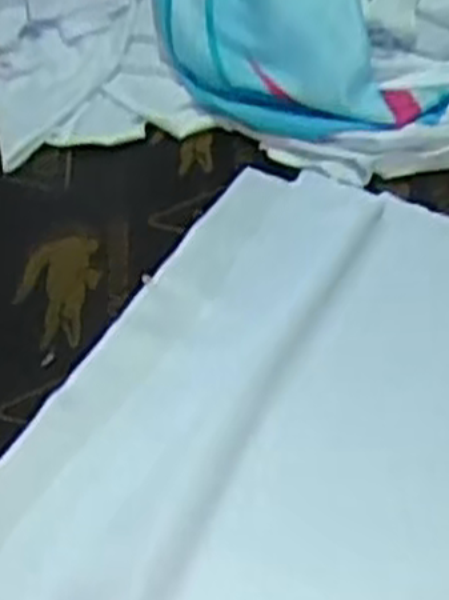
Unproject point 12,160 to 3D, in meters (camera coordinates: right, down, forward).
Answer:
(-0.162, -0.106, 0.828)

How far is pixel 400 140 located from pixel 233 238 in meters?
0.15

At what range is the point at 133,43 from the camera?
2.894 feet

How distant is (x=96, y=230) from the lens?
0.77 meters

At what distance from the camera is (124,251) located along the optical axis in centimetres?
75.8

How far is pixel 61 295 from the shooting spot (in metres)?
0.73

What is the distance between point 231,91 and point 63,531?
39.5cm

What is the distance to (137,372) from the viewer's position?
0.66m

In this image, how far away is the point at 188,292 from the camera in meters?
0.72

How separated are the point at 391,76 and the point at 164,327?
295 millimetres

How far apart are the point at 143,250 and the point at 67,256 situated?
54 millimetres

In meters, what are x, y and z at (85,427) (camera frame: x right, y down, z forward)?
(-0.083, 0.077, 0.628)

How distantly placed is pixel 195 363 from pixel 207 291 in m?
0.06

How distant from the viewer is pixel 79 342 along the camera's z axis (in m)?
0.70

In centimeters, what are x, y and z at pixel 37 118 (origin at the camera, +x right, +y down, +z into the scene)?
(-14.8, -14.4, 85.9)

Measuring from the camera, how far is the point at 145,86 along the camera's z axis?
0.87 m

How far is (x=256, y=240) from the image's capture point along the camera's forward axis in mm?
761

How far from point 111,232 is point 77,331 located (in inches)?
3.96
